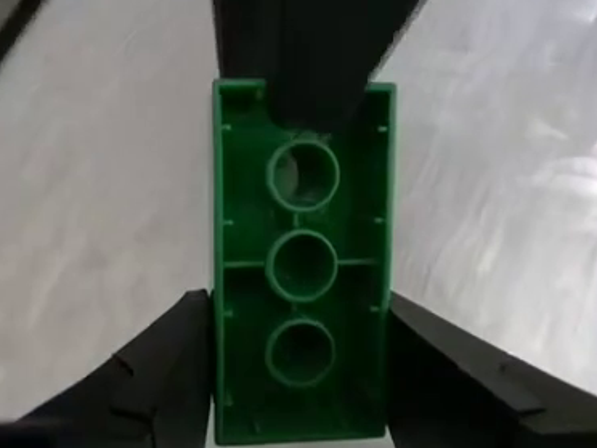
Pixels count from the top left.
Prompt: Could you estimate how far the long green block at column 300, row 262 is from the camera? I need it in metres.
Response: ~0.097 m.

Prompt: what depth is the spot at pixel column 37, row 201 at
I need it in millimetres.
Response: ~222 mm.

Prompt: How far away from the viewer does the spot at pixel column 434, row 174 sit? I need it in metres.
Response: ~0.200 m.

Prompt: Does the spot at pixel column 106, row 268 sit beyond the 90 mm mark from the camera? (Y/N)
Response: Y.

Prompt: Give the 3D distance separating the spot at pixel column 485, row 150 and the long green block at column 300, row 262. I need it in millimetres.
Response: ~130 mm.

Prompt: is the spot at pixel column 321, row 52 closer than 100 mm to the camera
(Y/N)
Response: Y.

